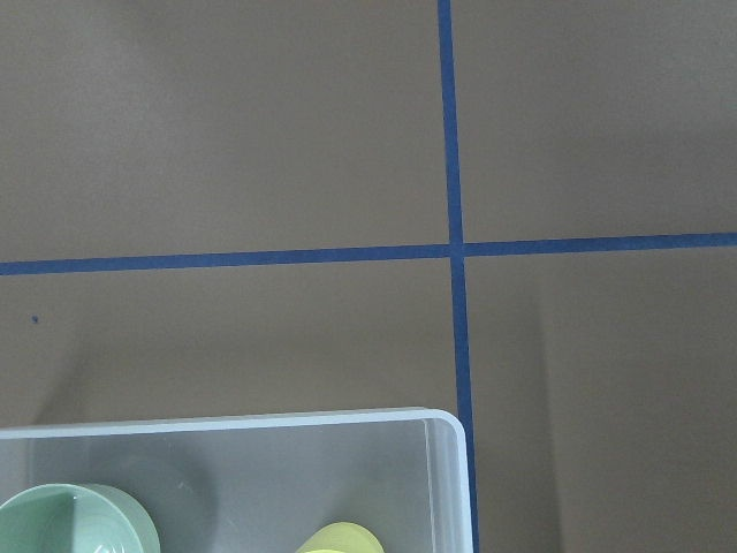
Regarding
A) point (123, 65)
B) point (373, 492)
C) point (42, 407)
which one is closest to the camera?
point (373, 492)

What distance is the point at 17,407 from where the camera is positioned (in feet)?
1.285

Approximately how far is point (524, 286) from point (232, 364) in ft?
0.709

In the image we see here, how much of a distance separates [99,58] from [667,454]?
20.13 inches

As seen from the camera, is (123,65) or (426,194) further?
(123,65)

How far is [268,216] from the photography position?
398mm

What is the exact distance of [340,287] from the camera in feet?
1.272

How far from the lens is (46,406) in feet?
1.281

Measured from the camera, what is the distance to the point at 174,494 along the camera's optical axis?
0.375 m

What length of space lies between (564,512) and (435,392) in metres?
0.116

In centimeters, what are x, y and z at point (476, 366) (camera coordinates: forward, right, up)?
(37.5, 7.5, -6.1)

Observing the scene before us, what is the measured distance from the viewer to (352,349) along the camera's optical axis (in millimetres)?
382

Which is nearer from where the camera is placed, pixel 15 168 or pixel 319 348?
pixel 319 348

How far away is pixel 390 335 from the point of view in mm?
381

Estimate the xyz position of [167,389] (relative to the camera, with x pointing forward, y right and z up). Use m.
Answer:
(0.386, -0.145, -0.079)

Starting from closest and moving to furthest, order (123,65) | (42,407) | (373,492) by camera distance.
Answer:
(373,492) → (42,407) → (123,65)

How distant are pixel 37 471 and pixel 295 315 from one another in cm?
21.7

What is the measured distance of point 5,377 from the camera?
0.395 metres

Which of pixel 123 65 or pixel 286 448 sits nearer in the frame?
pixel 286 448

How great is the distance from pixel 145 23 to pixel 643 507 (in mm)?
511

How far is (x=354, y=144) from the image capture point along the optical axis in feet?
1.314

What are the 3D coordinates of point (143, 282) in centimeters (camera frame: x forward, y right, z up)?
(39.7, -16.7, -0.2)

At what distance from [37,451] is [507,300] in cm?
35.4
